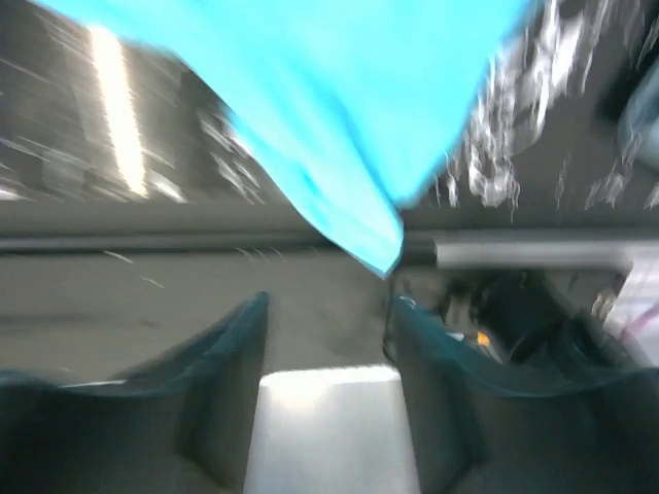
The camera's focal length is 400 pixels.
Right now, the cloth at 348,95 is 5.4 inches from the gripper tips.
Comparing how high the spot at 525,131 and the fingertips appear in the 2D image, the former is higher.
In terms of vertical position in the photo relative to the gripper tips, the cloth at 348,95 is further up.
